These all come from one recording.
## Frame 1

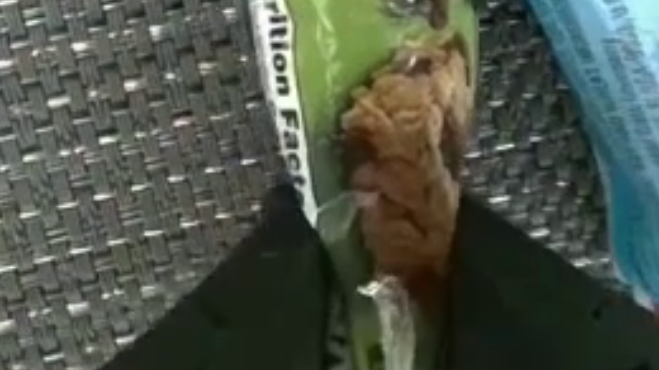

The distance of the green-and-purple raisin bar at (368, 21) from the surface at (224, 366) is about 4.0 centimetres.
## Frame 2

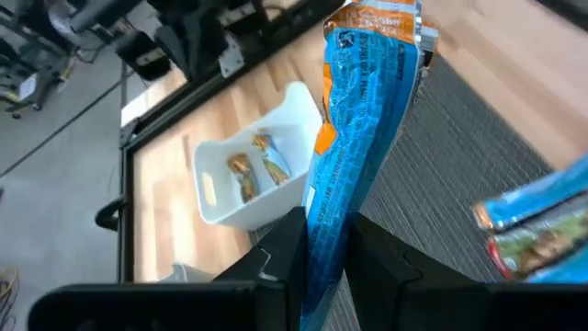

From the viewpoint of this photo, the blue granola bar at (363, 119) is 7.8 centimetres away.
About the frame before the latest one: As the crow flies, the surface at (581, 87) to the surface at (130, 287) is 6.7 centimetres.
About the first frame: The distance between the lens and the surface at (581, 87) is 10.2 centimetres.
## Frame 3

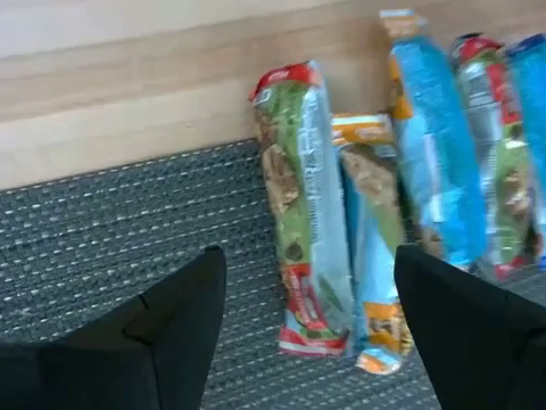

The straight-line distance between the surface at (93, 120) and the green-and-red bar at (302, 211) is 9.9 centimetres.
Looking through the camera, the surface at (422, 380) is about 21.0 centimetres away.
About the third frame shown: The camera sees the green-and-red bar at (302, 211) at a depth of 15.5 centimetres.
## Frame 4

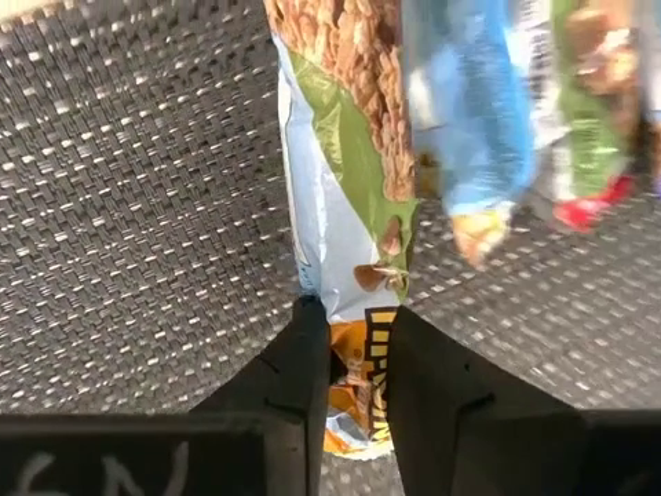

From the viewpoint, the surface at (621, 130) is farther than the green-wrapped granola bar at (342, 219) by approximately 3.5 centimetres.
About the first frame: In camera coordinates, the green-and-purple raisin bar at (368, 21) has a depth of 8.6 centimetres.
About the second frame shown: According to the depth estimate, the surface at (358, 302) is 8.2 centimetres from the camera.
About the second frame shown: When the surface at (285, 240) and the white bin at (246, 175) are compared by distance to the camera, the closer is the surface at (285, 240).
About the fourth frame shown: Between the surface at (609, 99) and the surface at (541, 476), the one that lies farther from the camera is the surface at (609, 99).
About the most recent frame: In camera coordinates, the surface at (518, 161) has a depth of 10.8 centimetres.
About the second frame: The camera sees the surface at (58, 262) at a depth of 227.5 centimetres.
